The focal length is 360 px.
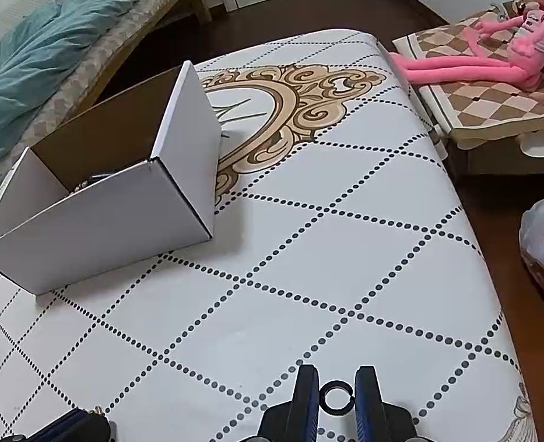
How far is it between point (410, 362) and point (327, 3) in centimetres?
208.2

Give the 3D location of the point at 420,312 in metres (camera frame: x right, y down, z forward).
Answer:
(0.069, 0.042, 0.154)

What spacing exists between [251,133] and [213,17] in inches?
90.25

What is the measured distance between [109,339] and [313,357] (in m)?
0.13

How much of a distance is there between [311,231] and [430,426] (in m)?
0.12

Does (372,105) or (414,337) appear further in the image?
(372,105)

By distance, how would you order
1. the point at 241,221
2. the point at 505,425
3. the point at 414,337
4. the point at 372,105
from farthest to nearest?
1. the point at 372,105
2. the point at 241,221
3. the point at 414,337
4. the point at 505,425

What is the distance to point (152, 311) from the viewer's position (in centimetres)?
20.3

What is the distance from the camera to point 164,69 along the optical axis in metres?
1.69

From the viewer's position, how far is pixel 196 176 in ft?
0.72

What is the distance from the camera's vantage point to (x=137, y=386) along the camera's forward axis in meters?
0.17

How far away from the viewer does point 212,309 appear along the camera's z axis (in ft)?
0.62

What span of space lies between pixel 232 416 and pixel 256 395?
1.6cm

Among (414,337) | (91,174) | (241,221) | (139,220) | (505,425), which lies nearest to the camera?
(505,425)

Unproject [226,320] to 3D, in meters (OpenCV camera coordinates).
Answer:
(-0.025, 0.051, 0.184)

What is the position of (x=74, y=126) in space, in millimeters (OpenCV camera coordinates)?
(-174, -88, 273)

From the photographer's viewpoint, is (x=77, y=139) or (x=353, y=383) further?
(x=77, y=139)

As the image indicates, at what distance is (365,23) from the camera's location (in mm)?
1436

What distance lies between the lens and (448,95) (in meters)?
0.62

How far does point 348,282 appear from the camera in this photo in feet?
0.57

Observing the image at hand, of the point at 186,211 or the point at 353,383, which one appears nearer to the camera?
the point at 353,383

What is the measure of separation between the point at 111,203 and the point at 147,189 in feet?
0.08

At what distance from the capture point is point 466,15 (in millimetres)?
959
